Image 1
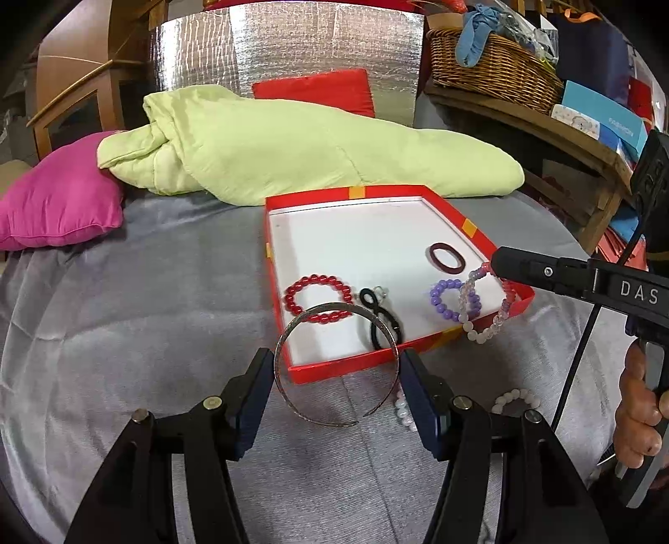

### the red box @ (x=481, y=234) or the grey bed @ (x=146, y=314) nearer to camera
grey bed

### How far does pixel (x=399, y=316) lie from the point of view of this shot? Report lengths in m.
0.237

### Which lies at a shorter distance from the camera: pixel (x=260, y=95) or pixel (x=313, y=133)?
pixel (x=313, y=133)

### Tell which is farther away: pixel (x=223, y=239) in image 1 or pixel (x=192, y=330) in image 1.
pixel (x=223, y=239) in image 1

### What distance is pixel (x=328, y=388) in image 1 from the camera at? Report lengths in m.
0.193

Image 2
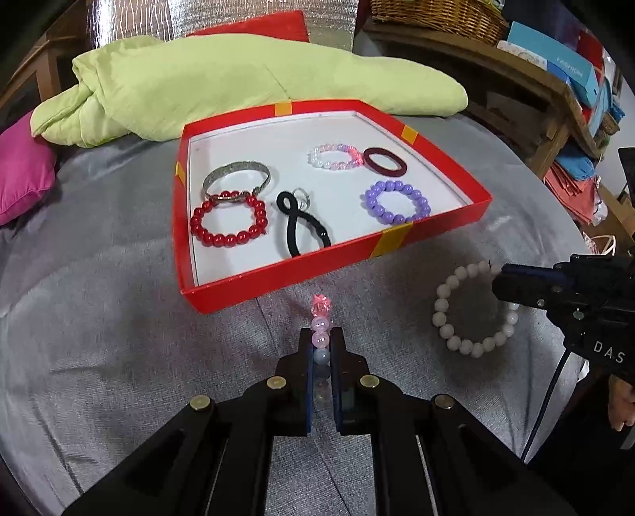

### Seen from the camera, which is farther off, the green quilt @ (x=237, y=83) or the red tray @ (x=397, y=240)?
green quilt

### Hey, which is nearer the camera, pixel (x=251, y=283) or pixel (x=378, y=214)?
pixel (x=251, y=283)

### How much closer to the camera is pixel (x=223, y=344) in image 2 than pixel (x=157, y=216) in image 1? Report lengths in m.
0.247

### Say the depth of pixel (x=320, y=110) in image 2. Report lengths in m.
0.310

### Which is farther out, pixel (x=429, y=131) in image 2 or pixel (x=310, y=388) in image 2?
pixel (x=429, y=131) in image 2

